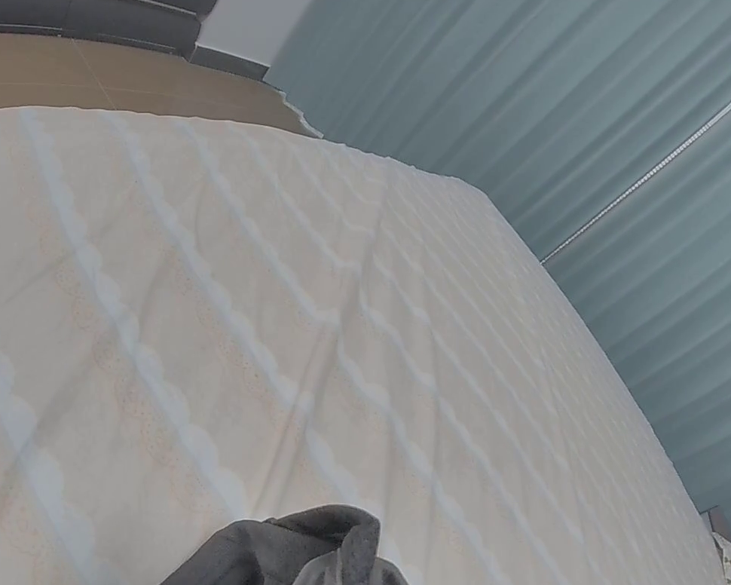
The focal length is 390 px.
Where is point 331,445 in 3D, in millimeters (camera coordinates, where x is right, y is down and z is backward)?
(-23, 101, -245)

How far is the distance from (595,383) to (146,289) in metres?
0.912

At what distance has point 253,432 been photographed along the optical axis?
21.7cm

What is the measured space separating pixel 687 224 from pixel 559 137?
1.803 feet

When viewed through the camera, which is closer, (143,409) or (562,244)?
(143,409)

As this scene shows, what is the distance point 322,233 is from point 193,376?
0.242m

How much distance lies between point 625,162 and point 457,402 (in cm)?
134.2

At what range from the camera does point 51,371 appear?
0.530 feet

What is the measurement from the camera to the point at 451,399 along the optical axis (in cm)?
37.1

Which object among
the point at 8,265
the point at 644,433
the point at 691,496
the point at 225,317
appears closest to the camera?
the point at 8,265

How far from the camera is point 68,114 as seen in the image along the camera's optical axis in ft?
0.926

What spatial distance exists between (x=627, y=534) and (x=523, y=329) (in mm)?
384

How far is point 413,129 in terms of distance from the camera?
5.392 feet

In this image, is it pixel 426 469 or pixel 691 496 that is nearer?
pixel 426 469

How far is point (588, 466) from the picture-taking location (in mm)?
506

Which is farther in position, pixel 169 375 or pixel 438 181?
pixel 438 181

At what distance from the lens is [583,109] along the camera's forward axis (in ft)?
4.242

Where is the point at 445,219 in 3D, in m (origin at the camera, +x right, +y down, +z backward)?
(0.156, -0.144, -0.766)

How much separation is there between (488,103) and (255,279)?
4.870 feet

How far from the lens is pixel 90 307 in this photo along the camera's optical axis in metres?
0.200

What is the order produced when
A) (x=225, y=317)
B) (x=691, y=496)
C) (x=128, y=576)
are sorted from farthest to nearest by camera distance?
(x=691, y=496) > (x=225, y=317) > (x=128, y=576)

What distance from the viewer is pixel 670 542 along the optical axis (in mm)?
598

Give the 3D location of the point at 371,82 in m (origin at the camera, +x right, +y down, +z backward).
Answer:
(0.031, -0.954, -1.708)
